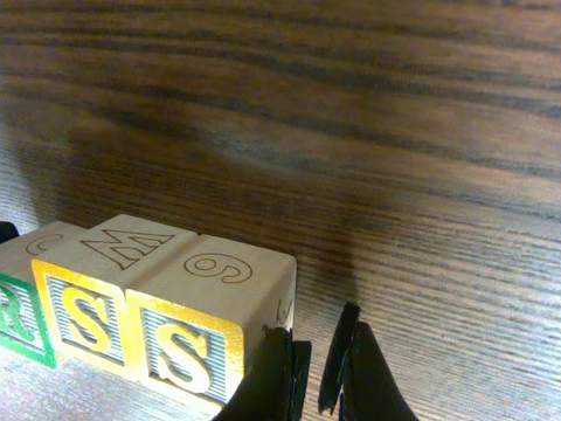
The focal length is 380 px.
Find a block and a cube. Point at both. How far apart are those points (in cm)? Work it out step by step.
Block: pixel (85, 270), depth ≈ 9.0 cm
Cube: pixel (219, 296), depth ≈ 8.4 cm
Gap across the image ≈ 3.3 cm
Depth gap = 9.0 − 8.4 = 0.6 cm
Straight-line distance = √(gap across the image² + depth gap²) = √(3.3² + 0.6²) = 3.4 cm
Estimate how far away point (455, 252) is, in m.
0.087
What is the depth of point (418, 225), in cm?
8.8
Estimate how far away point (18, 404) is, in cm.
20.0
